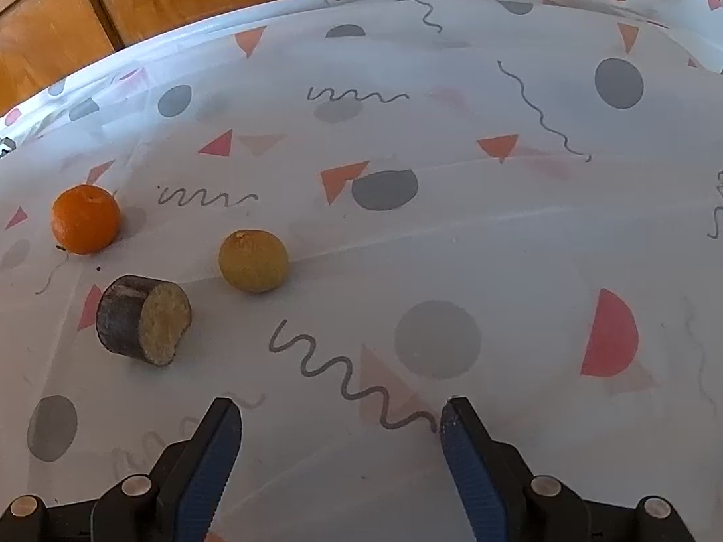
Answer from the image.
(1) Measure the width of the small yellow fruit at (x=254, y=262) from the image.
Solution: 0.027 meters
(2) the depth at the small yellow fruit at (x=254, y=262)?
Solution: 0.150 meters
